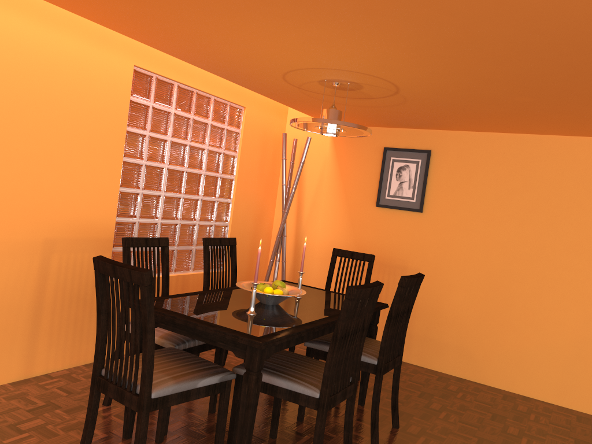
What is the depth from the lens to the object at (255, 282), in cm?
216.8
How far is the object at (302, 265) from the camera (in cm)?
267.9
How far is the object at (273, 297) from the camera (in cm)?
244.1
